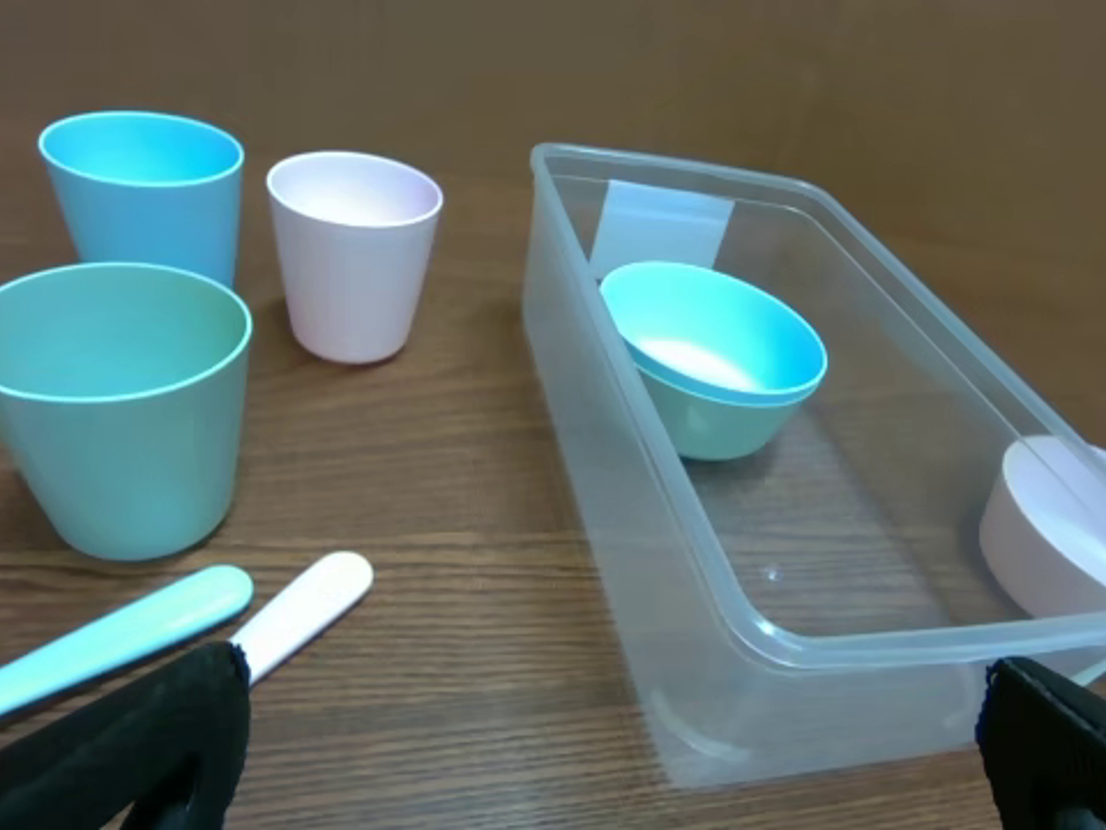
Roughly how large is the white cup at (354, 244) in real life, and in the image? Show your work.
True size ≈ 10.2 cm
Opposite edges: (354, 153), (354, 363)
Apparent size = 363 - 153 = 210 px
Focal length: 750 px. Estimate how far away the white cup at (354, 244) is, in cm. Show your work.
Distance = focal length · true size / apparent size = 750 · 10.2 / 210 = 36.4 cm
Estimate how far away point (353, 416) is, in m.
0.347
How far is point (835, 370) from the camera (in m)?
0.437
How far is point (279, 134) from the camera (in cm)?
54.7
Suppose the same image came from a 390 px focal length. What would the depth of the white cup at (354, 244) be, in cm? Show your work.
Distance = focal length · true size / apparent size = 390 · 10.2 / 210 = 18.9 cm
